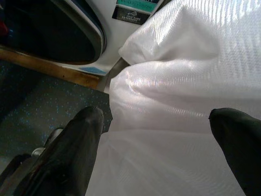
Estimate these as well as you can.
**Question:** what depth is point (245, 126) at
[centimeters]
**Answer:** 7 cm.

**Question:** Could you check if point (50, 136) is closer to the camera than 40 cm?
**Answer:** Nope.

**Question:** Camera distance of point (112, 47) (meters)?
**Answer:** 0.36 m.

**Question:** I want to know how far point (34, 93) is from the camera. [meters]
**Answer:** 0.59 m.

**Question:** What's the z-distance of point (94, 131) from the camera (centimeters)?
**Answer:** 8 cm.

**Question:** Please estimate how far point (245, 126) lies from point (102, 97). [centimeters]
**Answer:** 58 cm.

